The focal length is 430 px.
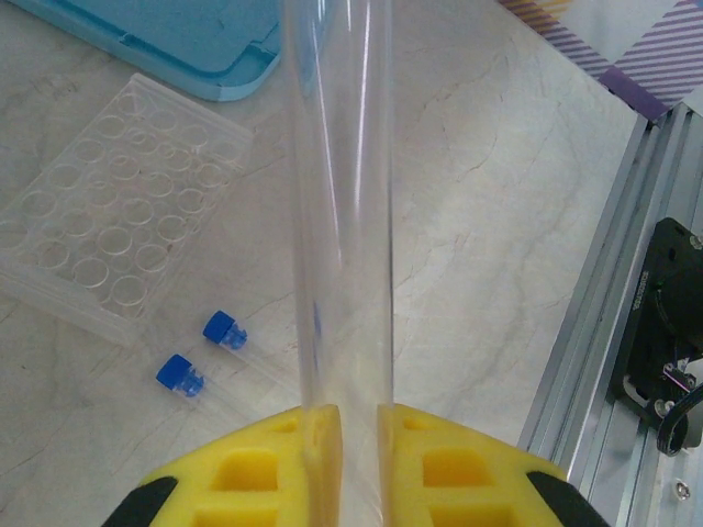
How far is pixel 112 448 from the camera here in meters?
0.20

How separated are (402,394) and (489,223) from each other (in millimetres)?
154

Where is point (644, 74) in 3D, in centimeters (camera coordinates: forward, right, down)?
(51.6, 36.2, -23.1)

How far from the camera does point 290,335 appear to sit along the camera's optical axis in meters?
0.25

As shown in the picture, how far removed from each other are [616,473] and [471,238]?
179 mm

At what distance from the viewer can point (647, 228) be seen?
1.280 feet

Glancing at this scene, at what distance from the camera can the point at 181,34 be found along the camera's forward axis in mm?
303

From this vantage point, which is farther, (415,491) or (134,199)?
(134,199)

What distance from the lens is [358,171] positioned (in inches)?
12.09

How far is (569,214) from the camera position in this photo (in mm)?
366

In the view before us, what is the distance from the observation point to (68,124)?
0.837 ft

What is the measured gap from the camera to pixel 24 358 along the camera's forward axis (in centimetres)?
20.1

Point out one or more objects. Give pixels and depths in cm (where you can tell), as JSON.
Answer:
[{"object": "thin clear tube", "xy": [337, 197]}, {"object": "blue lid", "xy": [164, 44], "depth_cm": 29.4}, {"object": "desk", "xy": [494, 220], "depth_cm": 33.4}]

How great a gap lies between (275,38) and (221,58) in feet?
0.17

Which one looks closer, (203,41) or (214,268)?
(214,268)

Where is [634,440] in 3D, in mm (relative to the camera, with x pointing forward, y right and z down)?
(290, 197, 120)

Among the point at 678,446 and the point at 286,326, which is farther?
the point at 678,446

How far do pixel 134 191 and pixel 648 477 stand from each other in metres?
0.37
